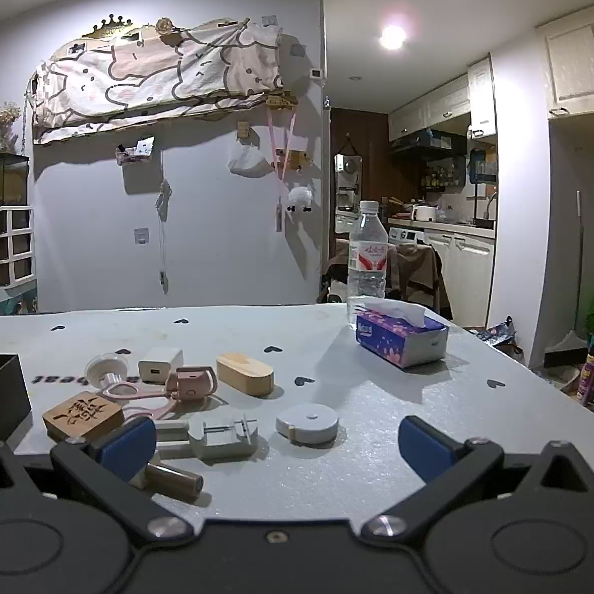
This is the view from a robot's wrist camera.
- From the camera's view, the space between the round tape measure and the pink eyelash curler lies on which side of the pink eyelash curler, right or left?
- right
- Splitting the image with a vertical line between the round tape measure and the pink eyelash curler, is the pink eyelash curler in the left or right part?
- left
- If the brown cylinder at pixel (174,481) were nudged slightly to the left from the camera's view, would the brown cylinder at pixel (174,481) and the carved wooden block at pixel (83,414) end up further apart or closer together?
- closer together
